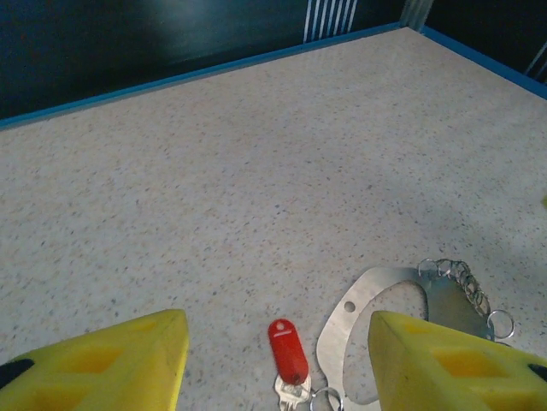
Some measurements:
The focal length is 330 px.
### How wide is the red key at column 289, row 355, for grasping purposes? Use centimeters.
Around 2.2 cm across.

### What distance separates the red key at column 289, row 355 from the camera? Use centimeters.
Looks like 24.5 cm.

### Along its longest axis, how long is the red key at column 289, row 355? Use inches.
It comes to about 1.9 in.

